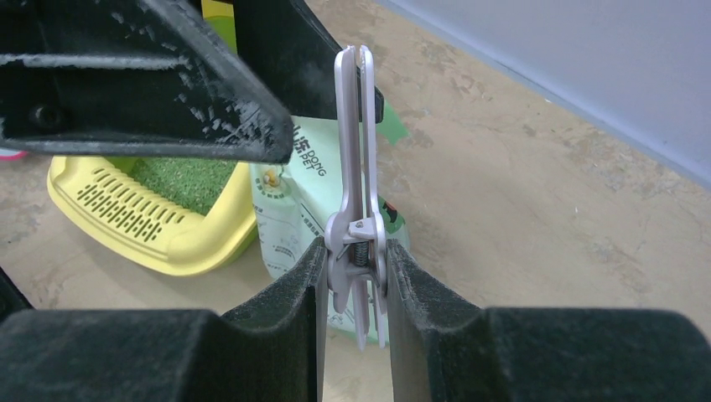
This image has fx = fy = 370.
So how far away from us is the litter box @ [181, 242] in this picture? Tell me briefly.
That's 385 mm.
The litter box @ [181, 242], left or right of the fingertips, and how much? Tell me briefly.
It comes to 191 mm to the left.
